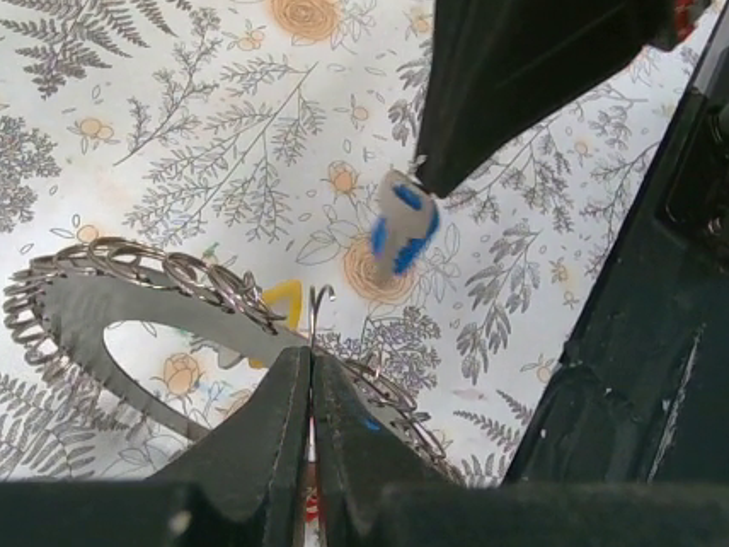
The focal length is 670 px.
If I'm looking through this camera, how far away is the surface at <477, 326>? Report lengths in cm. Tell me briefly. 35.8 centimetres.
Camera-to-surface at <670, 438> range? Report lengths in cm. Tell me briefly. The depth is 36.9 centimetres.
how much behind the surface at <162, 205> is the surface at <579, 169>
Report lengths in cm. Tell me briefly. The surface at <579, 169> sits 10.2 centimetres further back.
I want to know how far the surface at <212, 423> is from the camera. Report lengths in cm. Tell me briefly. Close to 29.2 centimetres.
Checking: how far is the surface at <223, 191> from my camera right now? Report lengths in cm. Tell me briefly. The camera is 34.1 centimetres from the surface at <223, 191>.
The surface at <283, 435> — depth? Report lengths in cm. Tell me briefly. 9.3 centimetres.
